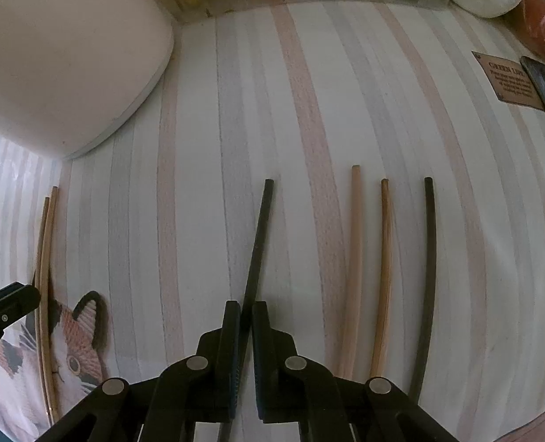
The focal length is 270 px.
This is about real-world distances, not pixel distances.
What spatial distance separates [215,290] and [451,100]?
0.177 meters

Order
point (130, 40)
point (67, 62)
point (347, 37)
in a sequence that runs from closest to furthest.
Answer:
point (67, 62)
point (130, 40)
point (347, 37)

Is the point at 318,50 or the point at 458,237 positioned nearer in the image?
the point at 458,237

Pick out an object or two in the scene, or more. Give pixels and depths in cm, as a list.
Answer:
- striped tablecloth [203, 139]: 14.3 cm
- black chopstick [260, 241]: 12.7 cm

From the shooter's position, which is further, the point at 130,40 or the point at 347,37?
the point at 347,37

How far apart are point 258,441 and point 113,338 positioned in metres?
0.102

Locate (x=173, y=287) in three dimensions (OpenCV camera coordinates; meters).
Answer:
(-0.050, 0.034, 0.130)

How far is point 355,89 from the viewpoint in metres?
0.138

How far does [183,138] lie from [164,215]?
0.046 meters

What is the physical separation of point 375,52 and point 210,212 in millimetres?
143

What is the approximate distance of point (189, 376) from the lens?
0.062 metres

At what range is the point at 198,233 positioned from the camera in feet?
0.437

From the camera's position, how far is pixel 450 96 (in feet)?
0.428

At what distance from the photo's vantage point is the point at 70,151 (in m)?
0.142

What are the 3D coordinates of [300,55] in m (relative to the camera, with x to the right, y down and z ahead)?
(0.020, -0.103, 0.147)

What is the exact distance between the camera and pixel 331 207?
0.127m

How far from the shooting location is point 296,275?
12.3cm

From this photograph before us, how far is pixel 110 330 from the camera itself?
13.0 cm
